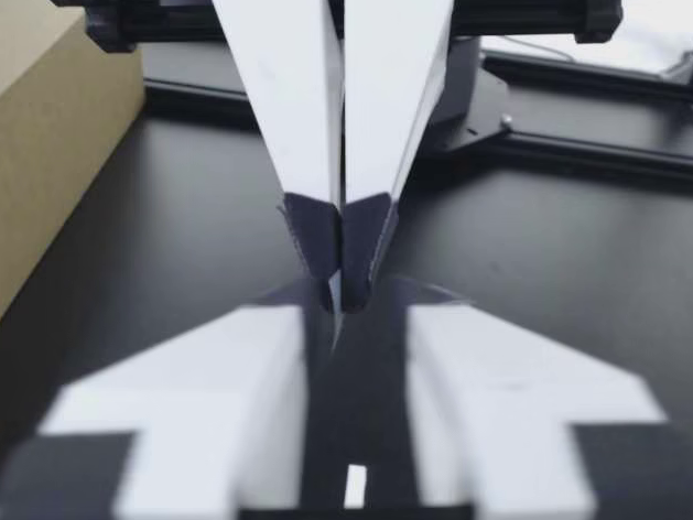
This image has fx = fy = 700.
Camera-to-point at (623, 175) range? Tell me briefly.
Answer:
23.6 in or so.
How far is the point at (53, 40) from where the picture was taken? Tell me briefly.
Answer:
Around 16.9 in.
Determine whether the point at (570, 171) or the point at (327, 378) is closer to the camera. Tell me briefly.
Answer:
The point at (327, 378) is closer to the camera.
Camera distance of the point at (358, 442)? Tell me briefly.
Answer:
Somewhere near 14.9 in.
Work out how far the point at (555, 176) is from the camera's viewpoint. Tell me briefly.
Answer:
Roughly 23.1 in from the viewpoint.
